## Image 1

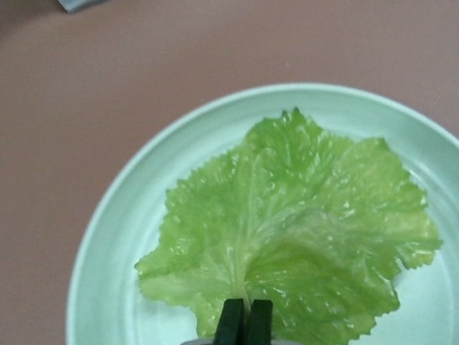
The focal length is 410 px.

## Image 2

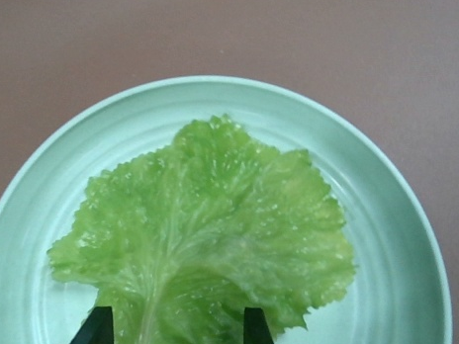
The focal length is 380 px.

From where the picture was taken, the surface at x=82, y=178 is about 182 millimeters away.
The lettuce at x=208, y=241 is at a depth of 162 millimeters.
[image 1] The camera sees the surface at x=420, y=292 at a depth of 176 millimeters.
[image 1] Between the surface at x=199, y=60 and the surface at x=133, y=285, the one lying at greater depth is the surface at x=199, y=60.
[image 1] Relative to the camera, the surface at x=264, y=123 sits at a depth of 192 millimeters.
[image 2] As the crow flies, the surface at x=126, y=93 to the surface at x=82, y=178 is 47 millimeters.
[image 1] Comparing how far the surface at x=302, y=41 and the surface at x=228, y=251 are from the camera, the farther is the surface at x=302, y=41.
